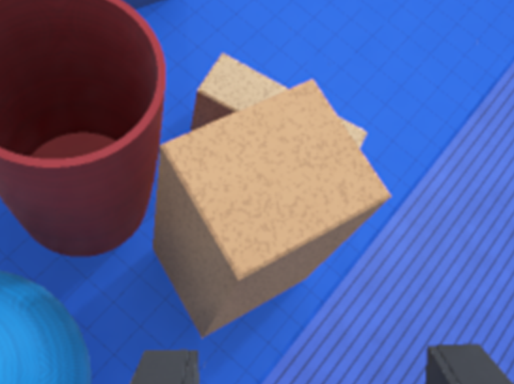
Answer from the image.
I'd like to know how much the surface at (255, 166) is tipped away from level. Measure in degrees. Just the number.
0
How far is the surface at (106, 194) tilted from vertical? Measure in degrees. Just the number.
1
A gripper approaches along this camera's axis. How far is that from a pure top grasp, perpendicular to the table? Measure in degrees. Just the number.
25
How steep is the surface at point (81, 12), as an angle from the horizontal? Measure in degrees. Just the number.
90
